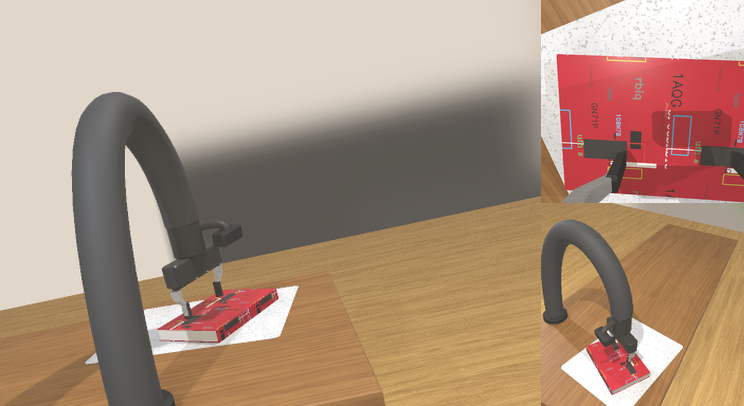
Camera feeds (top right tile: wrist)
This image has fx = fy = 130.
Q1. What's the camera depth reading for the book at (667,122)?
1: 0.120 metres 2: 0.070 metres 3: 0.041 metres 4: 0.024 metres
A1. 1

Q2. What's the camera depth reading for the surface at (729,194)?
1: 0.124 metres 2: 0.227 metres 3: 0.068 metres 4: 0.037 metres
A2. 1

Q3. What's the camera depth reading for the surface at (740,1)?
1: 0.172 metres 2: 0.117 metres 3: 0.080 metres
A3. 2

